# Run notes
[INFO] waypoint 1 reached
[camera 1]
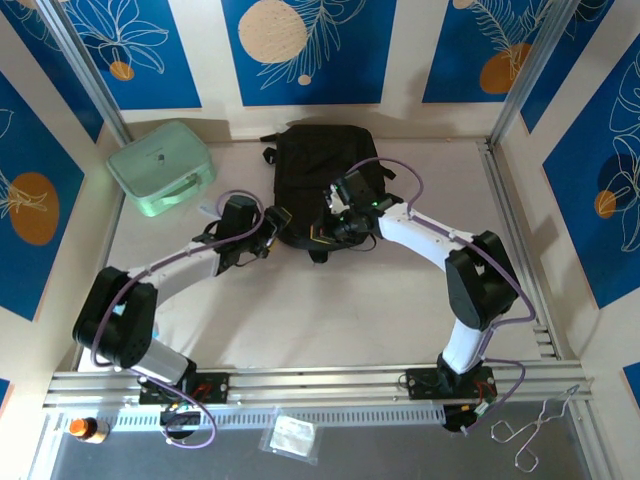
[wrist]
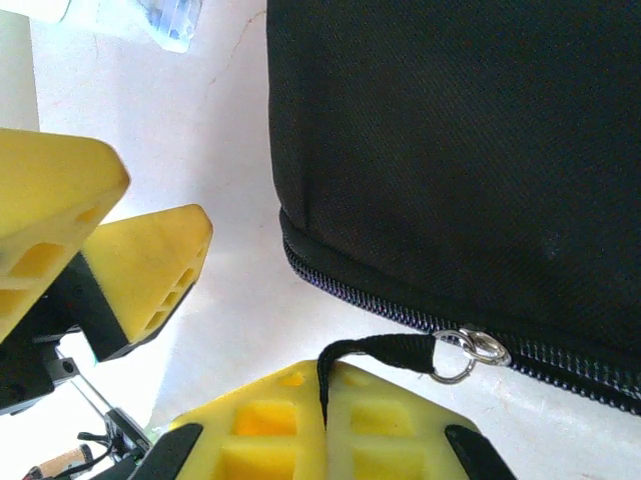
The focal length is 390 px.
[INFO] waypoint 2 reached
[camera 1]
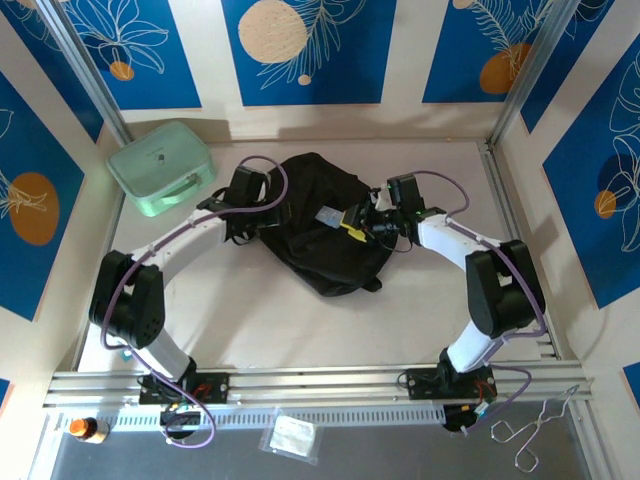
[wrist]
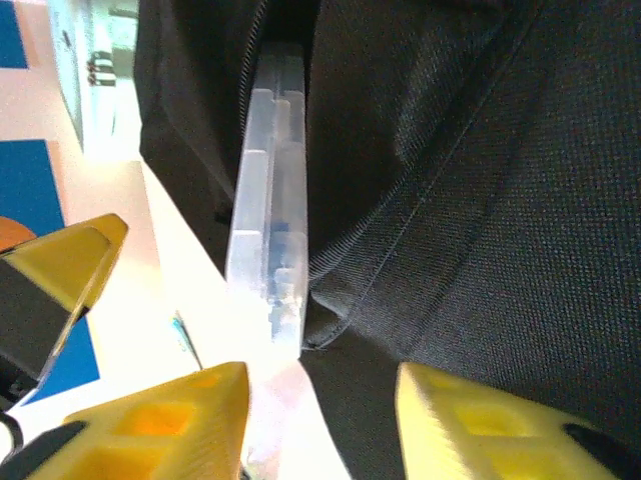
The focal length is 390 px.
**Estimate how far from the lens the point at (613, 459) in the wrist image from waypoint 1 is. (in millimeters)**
153 millimeters.

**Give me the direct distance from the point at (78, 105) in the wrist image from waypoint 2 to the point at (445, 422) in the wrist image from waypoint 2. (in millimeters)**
574 millimeters.

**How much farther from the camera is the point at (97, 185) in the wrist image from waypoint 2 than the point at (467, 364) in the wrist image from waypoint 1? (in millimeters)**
474 millimeters.

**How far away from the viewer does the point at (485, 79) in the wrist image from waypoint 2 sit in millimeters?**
97 millimeters.

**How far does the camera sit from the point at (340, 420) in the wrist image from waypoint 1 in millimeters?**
66 millimeters.

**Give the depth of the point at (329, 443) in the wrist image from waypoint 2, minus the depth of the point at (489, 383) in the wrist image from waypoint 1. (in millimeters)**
133 millimeters.

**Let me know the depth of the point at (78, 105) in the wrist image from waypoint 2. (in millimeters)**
493 millimeters.

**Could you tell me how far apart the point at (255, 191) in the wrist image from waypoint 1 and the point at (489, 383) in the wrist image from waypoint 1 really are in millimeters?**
175 millimeters.

